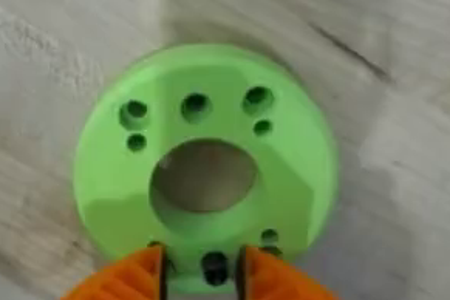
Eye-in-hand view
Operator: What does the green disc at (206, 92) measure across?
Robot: I'd estimate 8.4 centimetres.
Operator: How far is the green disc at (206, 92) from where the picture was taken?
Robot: The green disc at (206, 92) sits about 17.0 centimetres away.
